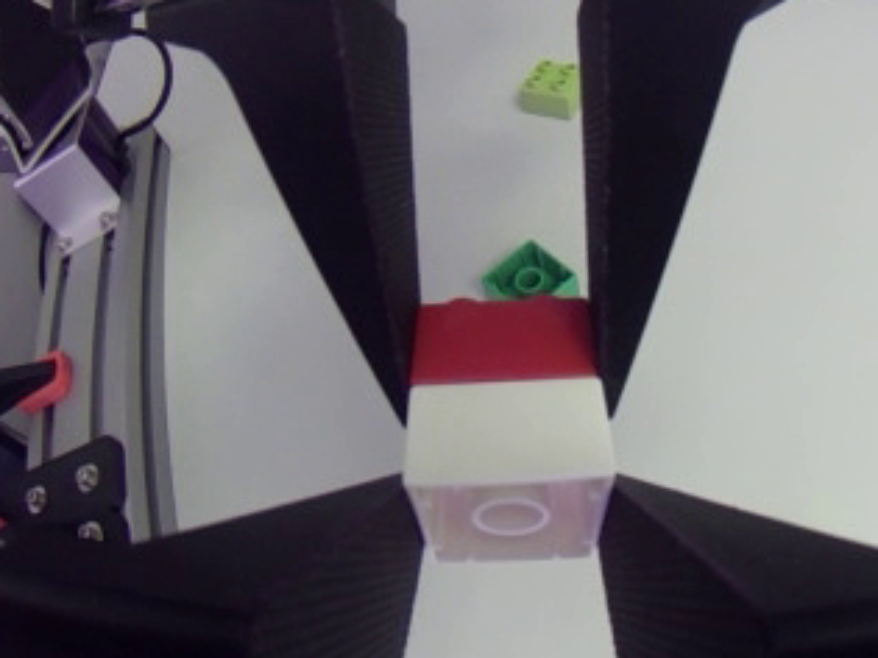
Compute the depth of the white brick in camera coordinates. Report lengths in metres. Answer: 0.099
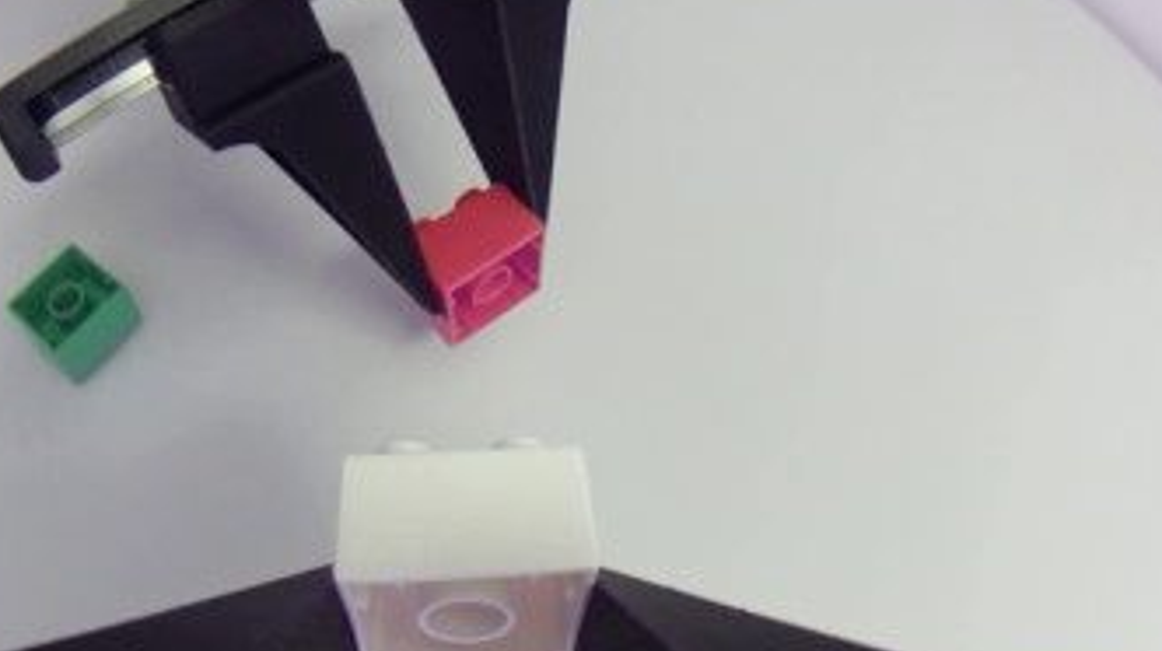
Compute the depth of the red brick in camera coordinates. Report lengths in metres. Answer: 0.195
